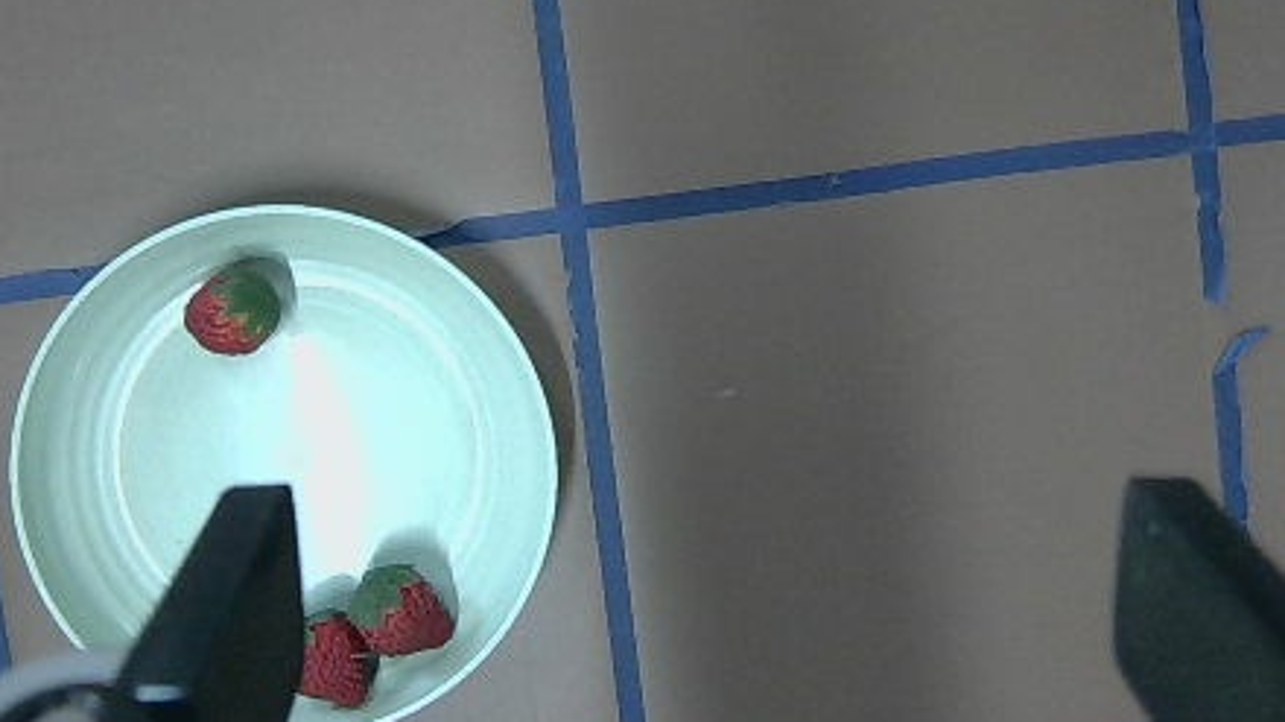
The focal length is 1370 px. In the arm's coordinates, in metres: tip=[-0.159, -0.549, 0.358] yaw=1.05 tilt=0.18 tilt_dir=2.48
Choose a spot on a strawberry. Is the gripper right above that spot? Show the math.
Strawberry: at (398, 609)
Spot straight below the gripper: (638, 262)
Gap right in the picture: about -0.088 m
Gap up in the picture: about -0.121 m
Picture right, in the arm's axes = (cos(yaw), sin(yaw)) = (cos(1.05), sin(1.05)) = (0.498, 0.867)
Picture up, in the arm's axes = (-sin(yaw), cos(yaw)) = (-0.867, 0.498)
Move = gap right * picture right + gap up * picture up = -0.088 * (0.498, 0.867) + (-0.121) * (-0.867, 0.498) = (0.061, -0.137) m
Target = tip + move = (-0.159, -0.549) + (0.061, -0.137) = (-0.098, -0.686) m
Distance to move = sqrt(0.061^2 + (-0.137)^2) = 0.150 m
Lined up (within 0.02 m)? 0.150 >= 0.02, so no
